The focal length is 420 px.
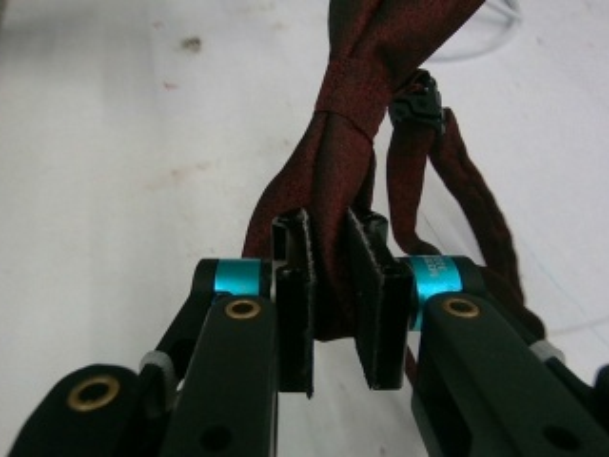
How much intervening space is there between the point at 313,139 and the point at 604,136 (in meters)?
0.228

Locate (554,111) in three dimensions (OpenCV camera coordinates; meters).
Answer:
(0.154, -0.072, 0.261)

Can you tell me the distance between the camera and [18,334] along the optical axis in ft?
0.622

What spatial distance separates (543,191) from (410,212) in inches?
4.28

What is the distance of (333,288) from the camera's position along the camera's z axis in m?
0.092

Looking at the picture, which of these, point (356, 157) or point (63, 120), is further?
point (63, 120)

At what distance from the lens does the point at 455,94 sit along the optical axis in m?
0.277

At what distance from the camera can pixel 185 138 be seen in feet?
0.872

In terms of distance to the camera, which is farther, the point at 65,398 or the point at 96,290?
the point at 96,290

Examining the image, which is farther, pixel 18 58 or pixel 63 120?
pixel 18 58

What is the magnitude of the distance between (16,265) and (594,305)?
28.3 cm

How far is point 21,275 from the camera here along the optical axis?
0.209 meters

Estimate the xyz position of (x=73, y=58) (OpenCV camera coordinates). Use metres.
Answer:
(-0.195, -0.144, 0.337)

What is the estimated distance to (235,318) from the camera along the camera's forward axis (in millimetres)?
66

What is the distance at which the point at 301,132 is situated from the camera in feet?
0.861

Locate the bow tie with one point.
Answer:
(356,122)

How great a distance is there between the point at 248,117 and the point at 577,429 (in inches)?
10.10

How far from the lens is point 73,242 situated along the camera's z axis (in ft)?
0.723
